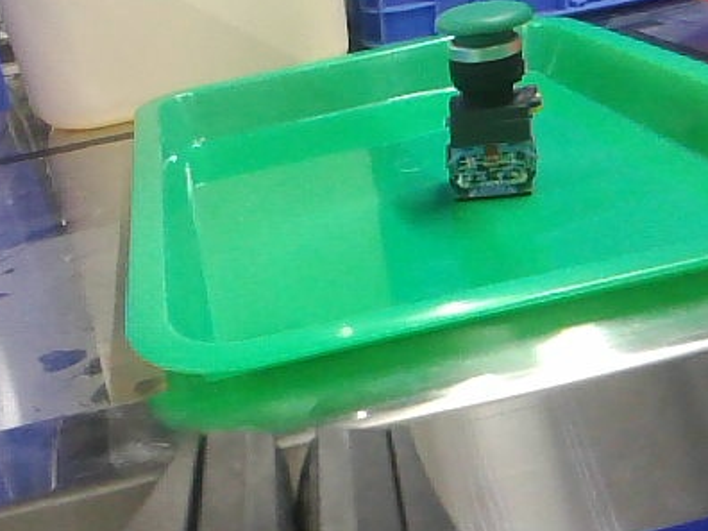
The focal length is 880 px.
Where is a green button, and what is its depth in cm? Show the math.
Position in the image: (480, 24)
Edges: (437, 23), (522, 23)
Size in pixels = 522 - 437 = 85 px
True size: about 3.3 cm
Depth = focal length * true size / size in pixels = 880 * 3.3 / 85 = 34.2 cm
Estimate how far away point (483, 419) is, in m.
0.227
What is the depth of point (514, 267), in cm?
32.3
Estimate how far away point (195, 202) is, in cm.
43.7
